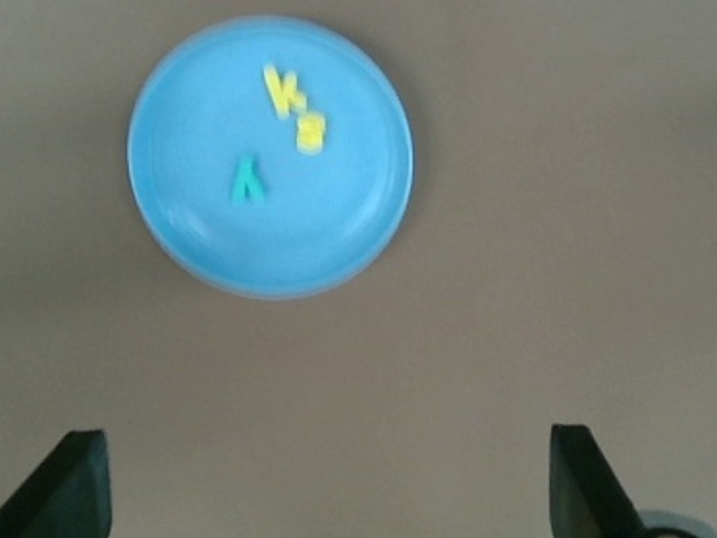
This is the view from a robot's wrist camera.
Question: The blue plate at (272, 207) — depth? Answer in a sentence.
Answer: Looking through the camera, the blue plate at (272, 207) is about 0.548 meters away.

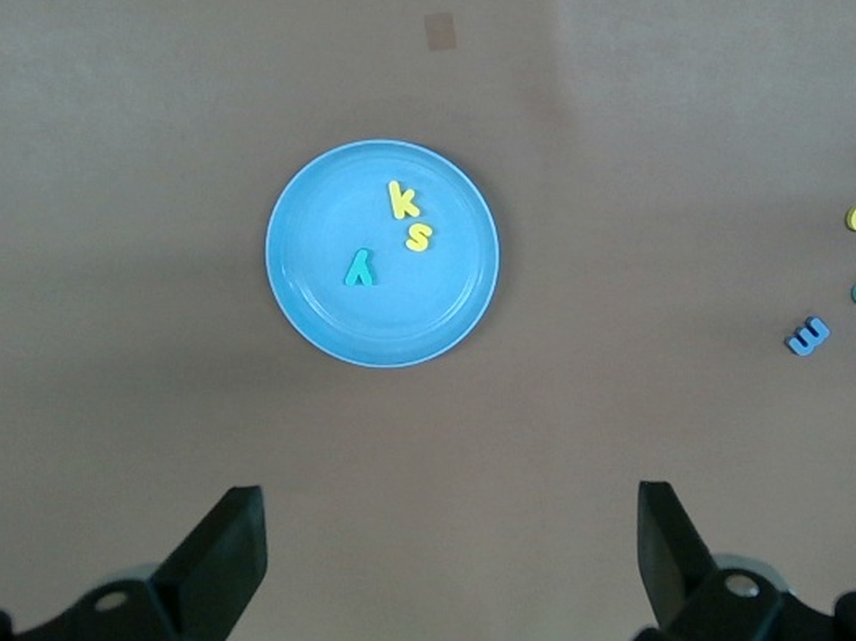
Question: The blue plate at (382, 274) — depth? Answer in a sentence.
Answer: Looking through the camera, the blue plate at (382, 274) is about 0.561 meters away.

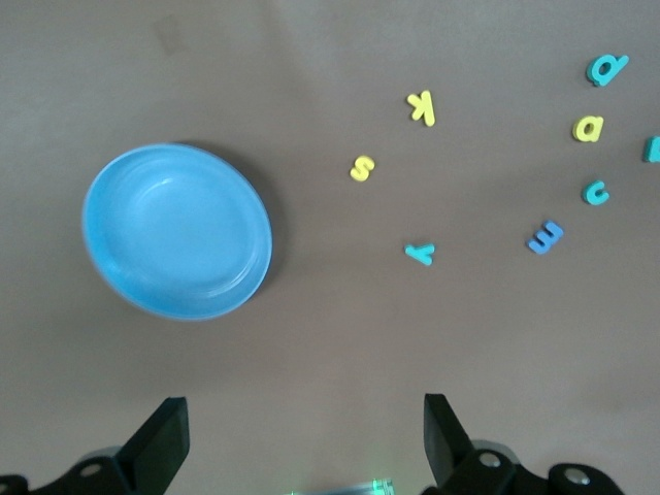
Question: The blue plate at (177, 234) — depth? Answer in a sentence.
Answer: Looking through the camera, the blue plate at (177, 234) is about 0.441 meters away.

